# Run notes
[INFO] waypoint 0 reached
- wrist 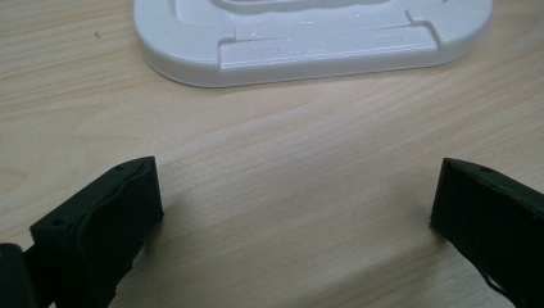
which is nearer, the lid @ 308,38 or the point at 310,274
The point at 310,274.
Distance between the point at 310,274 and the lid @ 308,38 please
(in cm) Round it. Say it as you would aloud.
Nine centimetres.
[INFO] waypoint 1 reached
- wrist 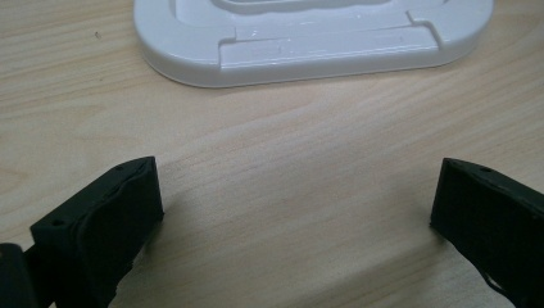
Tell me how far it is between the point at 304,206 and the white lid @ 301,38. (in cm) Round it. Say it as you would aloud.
Seven centimetres.
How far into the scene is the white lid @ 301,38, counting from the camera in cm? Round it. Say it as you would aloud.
Twelve centimetres.
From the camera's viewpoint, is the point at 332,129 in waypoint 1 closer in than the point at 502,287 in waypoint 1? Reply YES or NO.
NO.
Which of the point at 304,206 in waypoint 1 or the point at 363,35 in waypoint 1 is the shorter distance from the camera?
The point at 304,206 in waypoint 1.
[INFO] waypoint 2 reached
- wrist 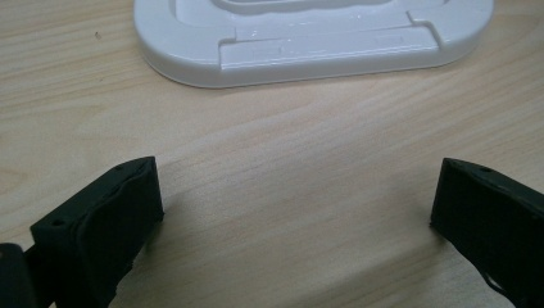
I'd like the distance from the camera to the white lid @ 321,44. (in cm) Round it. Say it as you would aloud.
Twelve centimetres.
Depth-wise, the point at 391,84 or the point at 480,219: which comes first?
The point at 480,219.
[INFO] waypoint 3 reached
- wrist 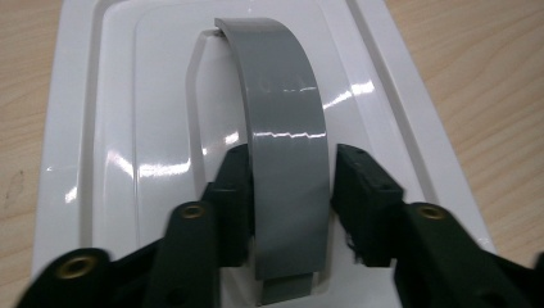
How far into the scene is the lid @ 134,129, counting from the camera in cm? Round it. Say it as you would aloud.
Twelve centimetres.
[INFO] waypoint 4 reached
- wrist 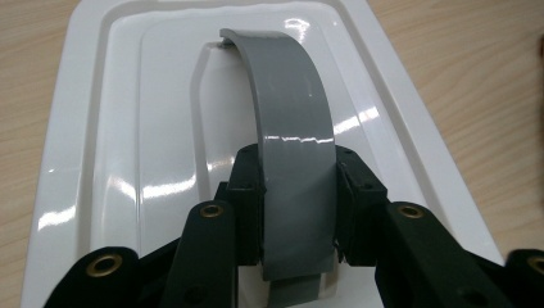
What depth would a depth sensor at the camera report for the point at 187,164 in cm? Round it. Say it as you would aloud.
Seventeen centimetres.
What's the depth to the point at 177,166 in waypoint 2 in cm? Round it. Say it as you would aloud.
Ten centimetres.
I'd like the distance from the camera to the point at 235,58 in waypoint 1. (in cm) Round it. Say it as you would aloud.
Eleven centimetres.
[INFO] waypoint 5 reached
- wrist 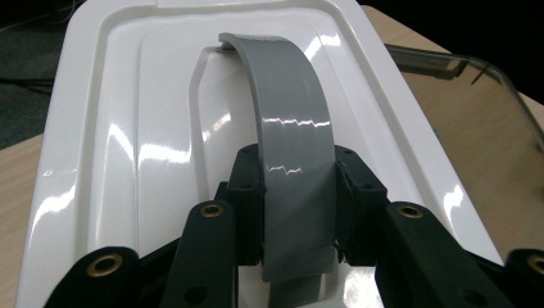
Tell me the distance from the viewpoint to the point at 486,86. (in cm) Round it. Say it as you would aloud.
Thirty centimetres.
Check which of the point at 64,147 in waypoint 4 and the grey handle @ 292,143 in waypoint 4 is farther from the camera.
The point at 64,147 in waypoint 4.
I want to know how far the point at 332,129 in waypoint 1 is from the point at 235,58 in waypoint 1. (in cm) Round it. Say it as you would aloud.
Five centimetres.
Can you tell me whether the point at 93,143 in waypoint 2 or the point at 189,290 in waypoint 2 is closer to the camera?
The point at 189,290 in waypoint 2.
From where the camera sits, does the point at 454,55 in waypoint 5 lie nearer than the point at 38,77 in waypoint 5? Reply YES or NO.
YES.
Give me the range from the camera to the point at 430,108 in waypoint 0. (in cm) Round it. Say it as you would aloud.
Twelve centimetres.
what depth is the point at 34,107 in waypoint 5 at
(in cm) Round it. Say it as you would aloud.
One hundred fifteen centimetres.
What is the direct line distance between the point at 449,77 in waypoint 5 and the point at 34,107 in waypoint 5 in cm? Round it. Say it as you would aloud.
One hundred forty-seven centimetres.
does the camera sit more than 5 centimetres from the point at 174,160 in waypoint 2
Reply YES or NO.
YES.
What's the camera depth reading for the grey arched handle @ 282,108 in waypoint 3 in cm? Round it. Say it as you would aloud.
Eight centimetres.
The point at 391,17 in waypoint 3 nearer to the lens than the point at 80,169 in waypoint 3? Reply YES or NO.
NO.
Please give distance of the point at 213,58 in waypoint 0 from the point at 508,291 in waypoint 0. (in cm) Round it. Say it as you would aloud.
Eleven centimetres.
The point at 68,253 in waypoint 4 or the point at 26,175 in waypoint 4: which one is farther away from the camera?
The point at 26,175 in waypoint 4.
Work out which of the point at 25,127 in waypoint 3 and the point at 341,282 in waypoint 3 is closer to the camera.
The point at 341,282 in waypoint 3.
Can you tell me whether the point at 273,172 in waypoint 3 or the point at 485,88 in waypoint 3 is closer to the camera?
The point at 273,172 in waypoint 3.
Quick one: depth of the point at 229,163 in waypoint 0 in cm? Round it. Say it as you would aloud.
Eleven centimetres.
